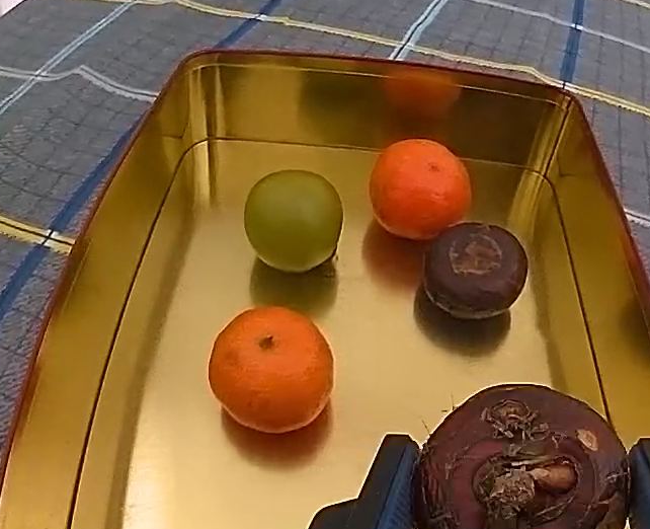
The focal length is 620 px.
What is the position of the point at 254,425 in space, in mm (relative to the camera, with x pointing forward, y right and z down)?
(184, -23, 47)

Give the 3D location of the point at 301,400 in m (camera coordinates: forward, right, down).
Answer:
(0.181, -0.008, 0.039)

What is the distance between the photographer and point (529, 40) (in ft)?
1.31

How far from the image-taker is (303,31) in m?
0.39

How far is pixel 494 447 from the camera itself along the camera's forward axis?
10.5cm

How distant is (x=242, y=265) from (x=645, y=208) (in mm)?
197

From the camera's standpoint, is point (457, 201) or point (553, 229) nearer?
point (457, 201)

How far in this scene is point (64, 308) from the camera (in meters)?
0.17

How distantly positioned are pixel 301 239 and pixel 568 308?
10.7 centimetres

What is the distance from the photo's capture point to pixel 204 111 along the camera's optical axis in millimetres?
279

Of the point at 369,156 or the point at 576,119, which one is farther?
the point at 369,156

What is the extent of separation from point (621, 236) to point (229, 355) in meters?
0.14

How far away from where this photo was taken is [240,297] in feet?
0.77

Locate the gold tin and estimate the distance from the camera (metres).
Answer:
(64, 333), 0.175 metres

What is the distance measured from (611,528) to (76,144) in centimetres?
29.3

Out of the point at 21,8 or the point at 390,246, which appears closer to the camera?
the point at 390,246

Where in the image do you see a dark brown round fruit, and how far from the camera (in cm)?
[520, 493], 9.6 cm

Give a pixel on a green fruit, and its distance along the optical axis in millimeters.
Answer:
(292, 219), 223 millimeters

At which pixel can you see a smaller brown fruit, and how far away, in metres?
(476, 270), 0.217 metres

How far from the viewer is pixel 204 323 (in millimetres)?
227

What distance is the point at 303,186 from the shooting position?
0.23m
